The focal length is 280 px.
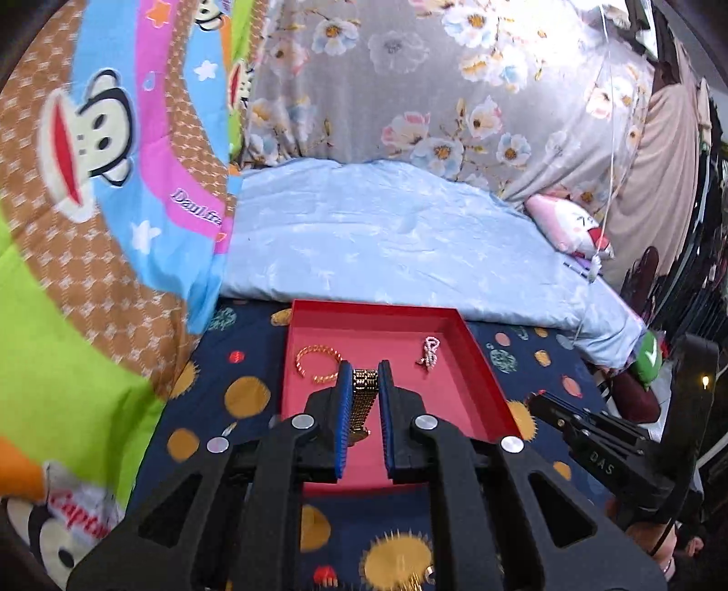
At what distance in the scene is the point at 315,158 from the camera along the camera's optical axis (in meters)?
1.025

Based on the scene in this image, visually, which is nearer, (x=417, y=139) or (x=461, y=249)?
(x=461, y=249)

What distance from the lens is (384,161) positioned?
105.4cm

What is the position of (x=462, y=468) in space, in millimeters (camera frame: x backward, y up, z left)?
(-53, -40, -23)

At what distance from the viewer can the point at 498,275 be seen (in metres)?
0.577

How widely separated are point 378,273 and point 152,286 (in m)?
0.362

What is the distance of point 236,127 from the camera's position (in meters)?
0.710

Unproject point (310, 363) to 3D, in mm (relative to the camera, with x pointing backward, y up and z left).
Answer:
(-338, -85, 67)

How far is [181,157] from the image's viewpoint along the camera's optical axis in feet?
1.387

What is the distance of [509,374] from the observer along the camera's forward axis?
0.379 m

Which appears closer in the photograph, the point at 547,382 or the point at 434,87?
the point at 547,382

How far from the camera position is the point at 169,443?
0.208m

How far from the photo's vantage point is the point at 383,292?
1.426 feet

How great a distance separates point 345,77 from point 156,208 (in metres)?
0.832

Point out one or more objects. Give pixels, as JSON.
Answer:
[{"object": "gold mesh band", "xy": [364, 400]}]

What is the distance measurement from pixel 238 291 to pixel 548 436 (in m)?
0.494

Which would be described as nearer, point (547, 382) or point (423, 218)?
point (547, 382)

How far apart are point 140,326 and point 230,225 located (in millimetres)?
286
